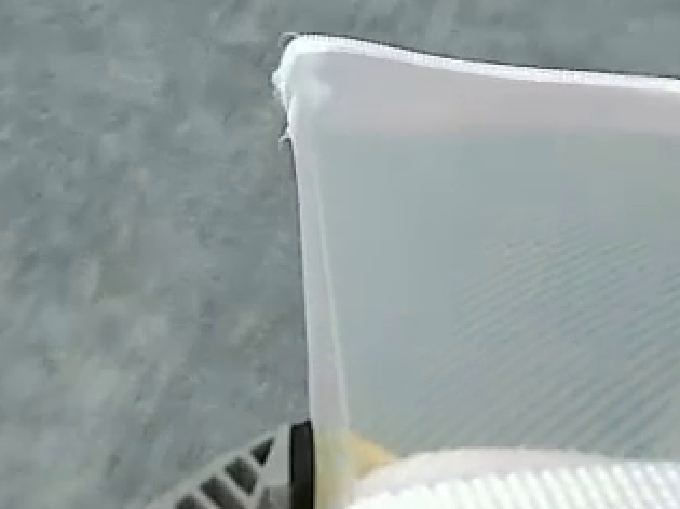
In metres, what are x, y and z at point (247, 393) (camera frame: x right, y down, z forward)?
(-0.027, 0.041, 0.287)

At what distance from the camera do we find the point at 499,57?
0.313 meters

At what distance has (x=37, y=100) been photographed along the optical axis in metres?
0.295

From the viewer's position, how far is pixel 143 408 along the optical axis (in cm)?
28.4

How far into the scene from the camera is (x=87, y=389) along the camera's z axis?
0.283m

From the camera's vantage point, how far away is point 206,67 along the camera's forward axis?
302 mm

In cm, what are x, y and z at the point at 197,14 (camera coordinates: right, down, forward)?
(-4.4, -7.4, 30.5)

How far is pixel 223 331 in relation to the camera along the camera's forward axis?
29.0 centimetres

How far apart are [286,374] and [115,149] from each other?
3.31 inches

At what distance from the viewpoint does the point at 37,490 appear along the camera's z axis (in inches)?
10.92

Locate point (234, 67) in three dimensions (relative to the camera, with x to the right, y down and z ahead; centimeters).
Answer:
(-3.2, -5.7, 30.3)

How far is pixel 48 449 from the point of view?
0.917 feet

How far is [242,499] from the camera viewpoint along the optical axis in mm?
97

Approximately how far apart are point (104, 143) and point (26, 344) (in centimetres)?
6.3
